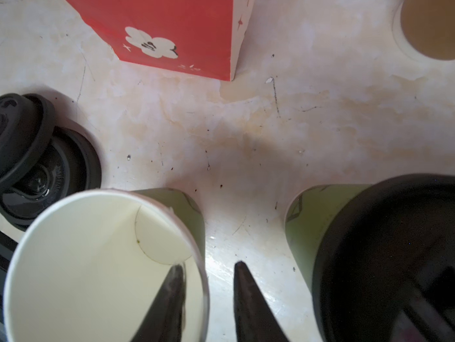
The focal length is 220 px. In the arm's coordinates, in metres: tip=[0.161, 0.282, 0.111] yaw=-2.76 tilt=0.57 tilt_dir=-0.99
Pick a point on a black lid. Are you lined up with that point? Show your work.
Black lid: at (421, 282)
Going straight down, the gripper lands at: (204, 274)
Offset right in the picture ≈ 0.066 m
Offset up in the picture ≈ 0.012 m (measured parallel to the ground, though from here the point appears below the landing spot)
Picture right, in the arm's axes = (cos(yaw), sin(yaw)) = (cos(-2.76), sin(-2.76)) = (-0.928, -0.372)
Picture up, in the arm's axes = (-sin(yaw), cos(yaw)) = (0.372, -0.928)
Move = offset right · picture right + offset up · picture up = 0.066 · (-0.928, -0.372) + 0.012 · (0.372, -0.928) = (-0.057, -0.036) m
Goal = tip + move = (0.161, 0.282) + (-0.057, -0.036) = (0.104, 0.246) m
Length of the move = √((-0.057)² + (-0.036)²) = 0.067 m
Lined up (within 0.02 m)? 0.067 ≥ 0.02, so no
